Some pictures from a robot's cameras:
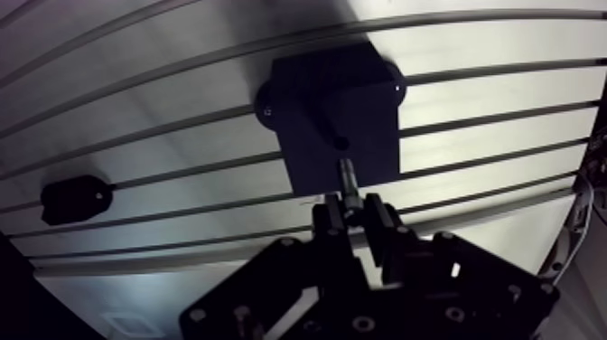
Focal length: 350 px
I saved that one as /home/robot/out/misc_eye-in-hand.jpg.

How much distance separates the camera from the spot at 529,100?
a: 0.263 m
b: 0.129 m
a
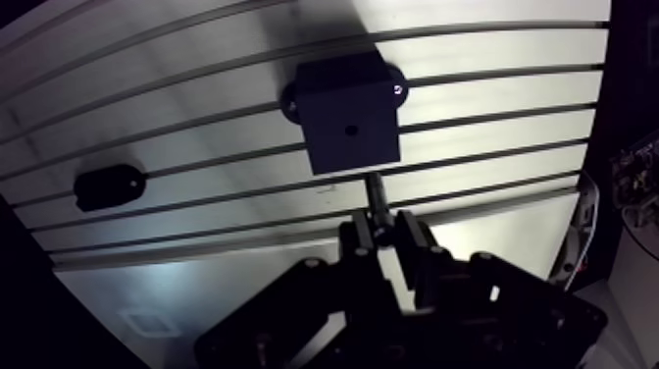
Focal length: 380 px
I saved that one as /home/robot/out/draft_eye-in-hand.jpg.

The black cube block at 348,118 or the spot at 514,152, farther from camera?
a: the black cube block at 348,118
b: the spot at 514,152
b
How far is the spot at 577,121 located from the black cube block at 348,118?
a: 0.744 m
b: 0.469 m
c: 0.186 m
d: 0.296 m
d
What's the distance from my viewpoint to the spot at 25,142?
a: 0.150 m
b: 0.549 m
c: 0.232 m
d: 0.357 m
d
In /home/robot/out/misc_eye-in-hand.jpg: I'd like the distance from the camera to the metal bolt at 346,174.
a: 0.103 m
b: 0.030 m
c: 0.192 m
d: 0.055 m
c
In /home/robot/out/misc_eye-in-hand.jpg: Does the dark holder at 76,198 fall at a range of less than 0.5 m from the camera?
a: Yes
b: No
a
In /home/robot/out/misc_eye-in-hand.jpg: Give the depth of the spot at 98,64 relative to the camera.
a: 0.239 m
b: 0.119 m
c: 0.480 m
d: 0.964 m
a
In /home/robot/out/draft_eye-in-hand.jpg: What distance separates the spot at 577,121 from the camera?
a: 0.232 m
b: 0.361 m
b
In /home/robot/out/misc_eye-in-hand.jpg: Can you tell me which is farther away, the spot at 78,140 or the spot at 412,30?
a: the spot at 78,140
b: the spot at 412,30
a
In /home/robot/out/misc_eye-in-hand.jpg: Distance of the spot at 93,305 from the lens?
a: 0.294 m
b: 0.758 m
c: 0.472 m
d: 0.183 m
c
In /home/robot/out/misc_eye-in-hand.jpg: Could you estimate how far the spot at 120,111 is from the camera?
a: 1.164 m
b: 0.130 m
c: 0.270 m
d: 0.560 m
c
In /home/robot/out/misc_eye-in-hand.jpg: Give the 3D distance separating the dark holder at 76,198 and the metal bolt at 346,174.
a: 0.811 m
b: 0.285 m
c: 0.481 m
b
